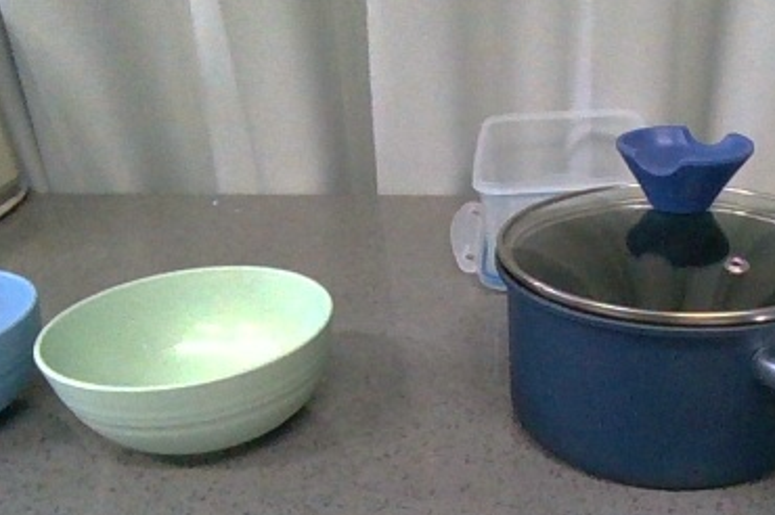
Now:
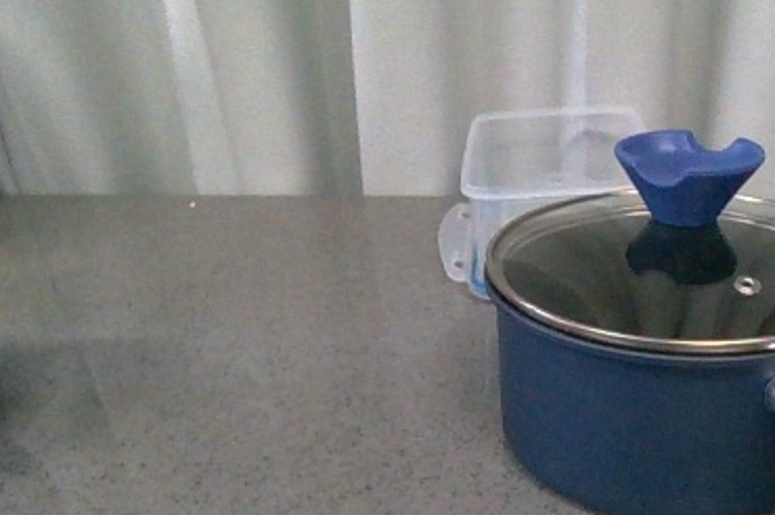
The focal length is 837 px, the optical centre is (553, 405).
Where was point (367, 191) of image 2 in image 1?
[382, 190]
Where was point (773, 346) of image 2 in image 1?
[760, 318]
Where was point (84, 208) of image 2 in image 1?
[112, 205]
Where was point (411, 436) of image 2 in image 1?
[426, 411]
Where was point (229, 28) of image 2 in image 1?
[252, 34]
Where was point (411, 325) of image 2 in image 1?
[425, 313]
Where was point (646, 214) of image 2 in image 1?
[646, 206]
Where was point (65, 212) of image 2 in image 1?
[94, 209]
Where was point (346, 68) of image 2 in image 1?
[363, 72]
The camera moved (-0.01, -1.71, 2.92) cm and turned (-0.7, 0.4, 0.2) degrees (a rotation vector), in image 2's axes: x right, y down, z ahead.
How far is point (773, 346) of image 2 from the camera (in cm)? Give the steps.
Same point in image 1: (760, 318)
Lens distortion: small
With the camera's turn undone = (760, 318) rotated by (0.7, -0.4, -0.2) degrees = (754, 307)
Disparity in y = 307 − 346 = -39 px
Pixels from centre = 307 − 405 = -98 px
Depth = (focal length × move down − pixels from centre × move ahead) ÷ disparity = (837 × (-1.71) − (-98) × 2.92) ÷ (-39) = (-1431.27 − (-286.16)) ÷ (-39) = -1145.11 ÷ (-39) = 29.4 cm
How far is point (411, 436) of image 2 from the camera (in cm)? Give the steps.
Same point in image 1: (426, 411)
Lens distortion: small
With the camera's turn undone = (426, 411) rotated by (0.7, -0.4, -0.2) degrees = (420, 401)
Disparity in y = 401 − 436 = -35 px
Pixels from centre = 401 − 405 = -4 px
Depth = (focal length × move down − pixels from centre × move ahead) ÷ disparity = (837 × (-1.71) − (-4) × 2.92) ÷ (-35) = (-1431.27 − (-11.68)) ÷ (-35) = -1419.59 ÷ (-35) = 40.6 cm
